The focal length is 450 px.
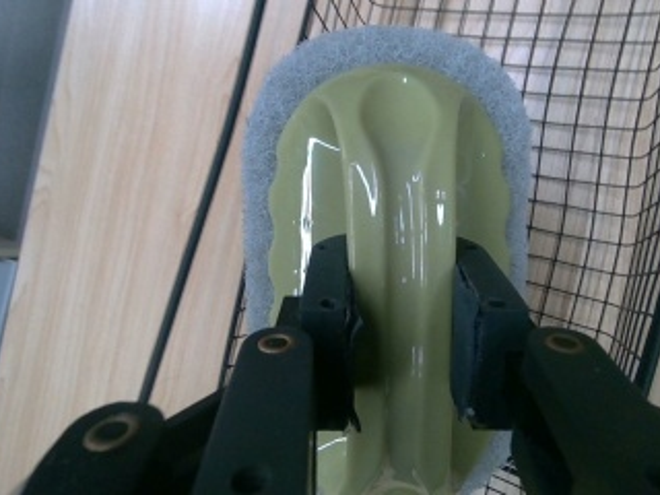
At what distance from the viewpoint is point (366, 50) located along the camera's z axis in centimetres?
11.1

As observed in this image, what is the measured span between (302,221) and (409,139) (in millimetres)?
35

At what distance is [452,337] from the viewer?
88 millimetres

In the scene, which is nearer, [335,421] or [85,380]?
[335,421]

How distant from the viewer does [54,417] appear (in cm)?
36.5

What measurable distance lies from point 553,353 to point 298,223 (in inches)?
2.60

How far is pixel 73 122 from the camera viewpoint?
1.221 ft

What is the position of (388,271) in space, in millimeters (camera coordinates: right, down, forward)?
(12, 5, 89)

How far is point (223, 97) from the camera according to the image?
30.1 cm

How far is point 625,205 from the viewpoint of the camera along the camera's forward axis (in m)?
0.19

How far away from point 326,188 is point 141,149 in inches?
10.79

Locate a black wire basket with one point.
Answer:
[623, 155]

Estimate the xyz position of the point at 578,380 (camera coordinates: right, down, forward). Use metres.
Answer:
(0.035, 0.019, 0.061)

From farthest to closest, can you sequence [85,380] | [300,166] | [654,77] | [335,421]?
[85,380] → [654,77] → [300,166] → [335,421]

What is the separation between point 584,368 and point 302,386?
0.04 m

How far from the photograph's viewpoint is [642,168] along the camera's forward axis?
19.1cm

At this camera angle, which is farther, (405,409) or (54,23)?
(54,23)

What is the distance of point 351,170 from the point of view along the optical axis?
0.295 feet
